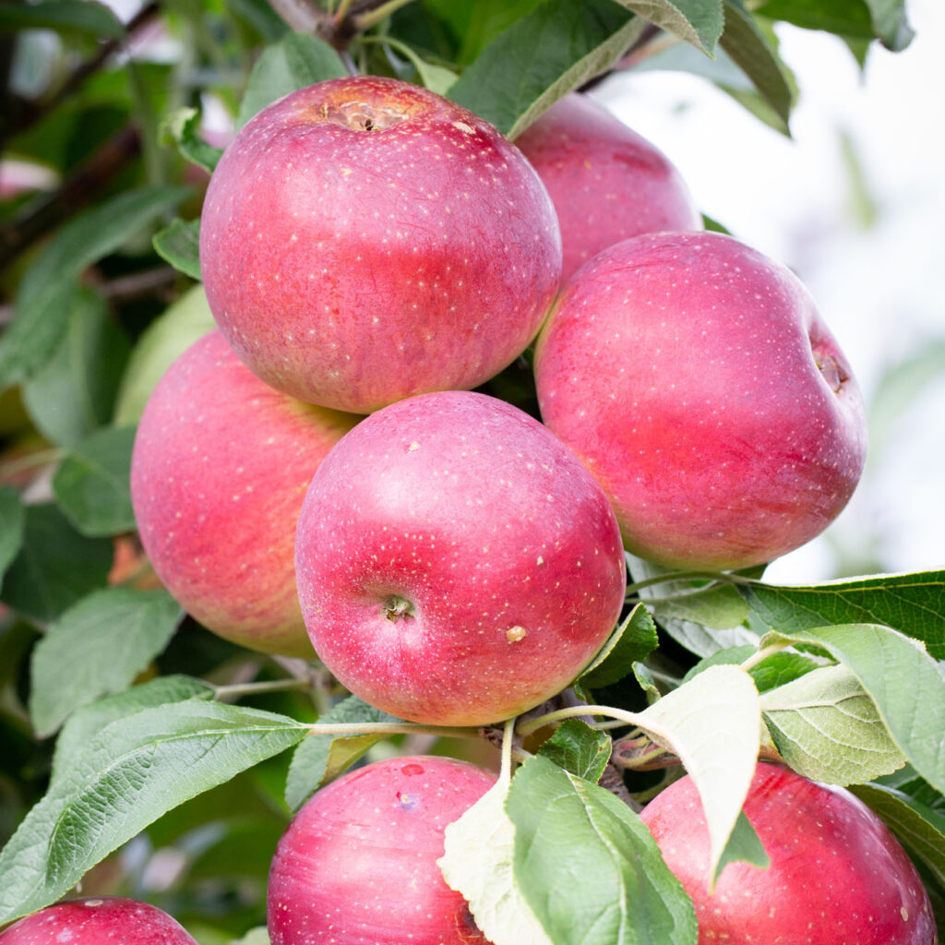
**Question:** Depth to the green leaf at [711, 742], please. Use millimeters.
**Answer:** ~313 millimeters

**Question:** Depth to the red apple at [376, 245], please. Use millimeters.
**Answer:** ~354 millimeters

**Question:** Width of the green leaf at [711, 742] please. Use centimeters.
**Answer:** ~2.9 centimeters

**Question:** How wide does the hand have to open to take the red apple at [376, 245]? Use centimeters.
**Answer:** ~7.5 centimeters

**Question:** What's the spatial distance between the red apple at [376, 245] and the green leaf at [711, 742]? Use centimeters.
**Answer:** ~13.0 centimeters

